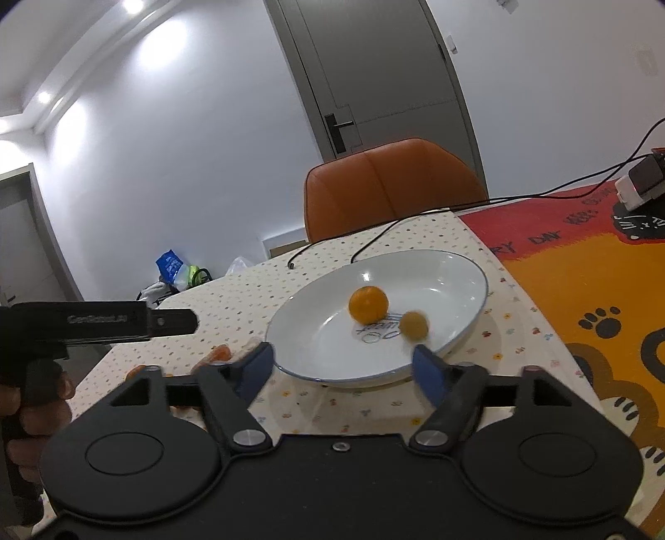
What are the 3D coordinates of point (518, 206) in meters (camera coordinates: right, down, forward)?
(0.317, -0.122, 0.484)

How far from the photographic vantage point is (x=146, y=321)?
0.156 meters

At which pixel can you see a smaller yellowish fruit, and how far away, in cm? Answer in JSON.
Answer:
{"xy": [414, 324], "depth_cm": 25.2}

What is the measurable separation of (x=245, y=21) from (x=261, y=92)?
53.7 centimetres

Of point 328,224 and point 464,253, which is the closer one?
point 464,253

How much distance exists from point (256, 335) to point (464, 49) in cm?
161.7

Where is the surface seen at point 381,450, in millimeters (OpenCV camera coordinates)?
(8, 35, 54)

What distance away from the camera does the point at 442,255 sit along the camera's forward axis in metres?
0.319

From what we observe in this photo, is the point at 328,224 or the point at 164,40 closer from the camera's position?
the point at 328,224

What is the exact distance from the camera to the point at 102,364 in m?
0.449

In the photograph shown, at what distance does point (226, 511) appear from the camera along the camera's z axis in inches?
1.44

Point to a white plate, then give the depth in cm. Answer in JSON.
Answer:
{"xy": [457, 273], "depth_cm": 29.2}

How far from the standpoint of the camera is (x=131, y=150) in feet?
5.630

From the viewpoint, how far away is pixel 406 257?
1.147 feet

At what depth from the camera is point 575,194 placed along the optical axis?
1.465 feet

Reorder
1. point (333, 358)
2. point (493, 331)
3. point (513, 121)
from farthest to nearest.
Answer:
point (513, 121), point (333, 358), point (493, 331)

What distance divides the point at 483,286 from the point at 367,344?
116mm

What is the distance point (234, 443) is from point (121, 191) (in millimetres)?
2505

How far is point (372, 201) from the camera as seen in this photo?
2.515 feet
